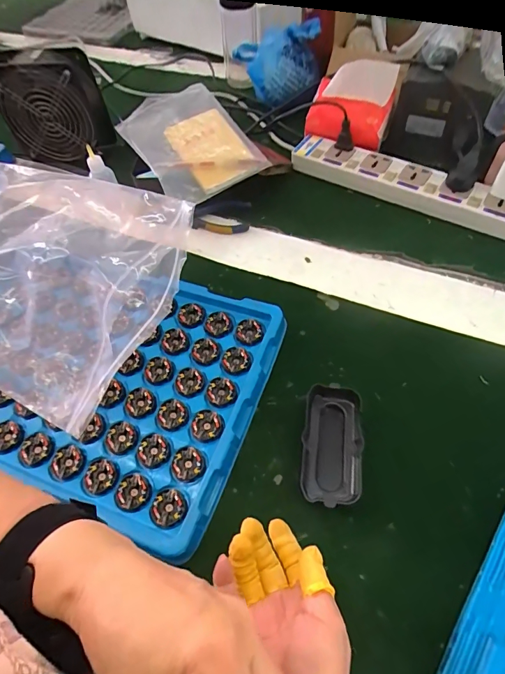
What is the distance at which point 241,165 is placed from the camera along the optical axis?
54.3 centimetres

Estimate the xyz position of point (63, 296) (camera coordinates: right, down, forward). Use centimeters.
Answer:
(-23.9, -5.2, 50.0)

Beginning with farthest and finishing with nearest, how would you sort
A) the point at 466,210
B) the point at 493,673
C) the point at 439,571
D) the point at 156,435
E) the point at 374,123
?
the point at 374,123 → the point at 466,210 → the point at 156,435 → the point at 439,571 → the point at 493,673

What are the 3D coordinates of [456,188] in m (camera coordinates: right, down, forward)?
(0.271, -0.197, 0.524)

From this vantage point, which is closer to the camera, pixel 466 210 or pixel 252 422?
pixel 252 422

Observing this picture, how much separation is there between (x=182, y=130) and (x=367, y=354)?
0.396 metres

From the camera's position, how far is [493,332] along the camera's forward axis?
443mm

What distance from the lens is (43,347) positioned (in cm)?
46.1

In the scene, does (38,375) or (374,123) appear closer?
(38,375)

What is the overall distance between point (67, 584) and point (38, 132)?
2.232ft

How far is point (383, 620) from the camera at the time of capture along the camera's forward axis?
1.040ft

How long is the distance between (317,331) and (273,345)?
0.191 feet

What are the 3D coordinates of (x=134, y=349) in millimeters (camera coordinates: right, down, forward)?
(-134, 14, 448)

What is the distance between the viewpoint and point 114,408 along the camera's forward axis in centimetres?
41.6

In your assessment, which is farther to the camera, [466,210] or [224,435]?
[466,210]

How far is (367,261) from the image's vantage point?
51.2 centimetres

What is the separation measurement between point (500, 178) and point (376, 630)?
51.9 centimetres

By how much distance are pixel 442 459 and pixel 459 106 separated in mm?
490

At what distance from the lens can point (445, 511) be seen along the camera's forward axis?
1.152ft

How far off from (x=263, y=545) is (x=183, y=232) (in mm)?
327

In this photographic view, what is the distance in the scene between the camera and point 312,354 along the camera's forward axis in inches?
17.55

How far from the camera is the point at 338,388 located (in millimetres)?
396

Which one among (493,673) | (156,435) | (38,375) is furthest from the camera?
(38,375)
